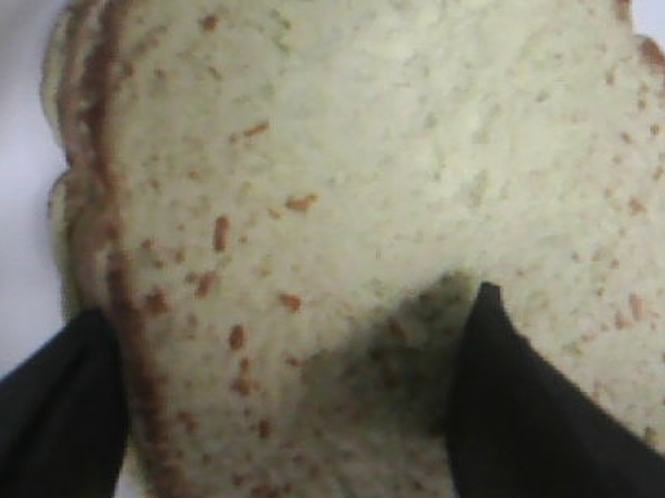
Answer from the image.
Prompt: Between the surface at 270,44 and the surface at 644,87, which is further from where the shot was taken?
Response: The surface at 644,87

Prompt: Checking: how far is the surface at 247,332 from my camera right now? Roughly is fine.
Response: Approx. 5 inches

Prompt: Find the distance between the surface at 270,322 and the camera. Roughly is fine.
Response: Approx. 5 inches

